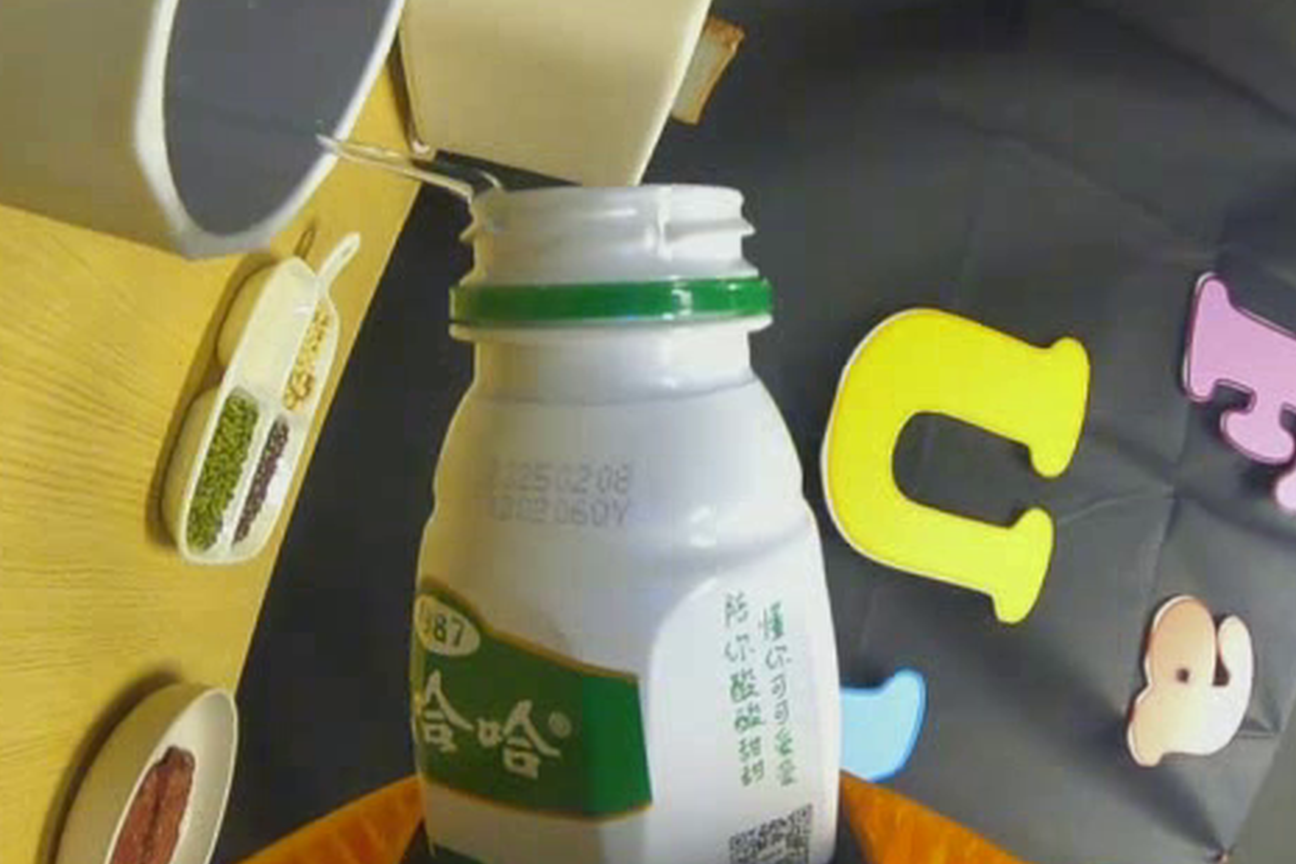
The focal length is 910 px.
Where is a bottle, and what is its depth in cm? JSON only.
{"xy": [620, 656], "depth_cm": 9.4}
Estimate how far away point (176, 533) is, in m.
0.397
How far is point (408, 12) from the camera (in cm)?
41.5
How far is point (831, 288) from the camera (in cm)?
90.2
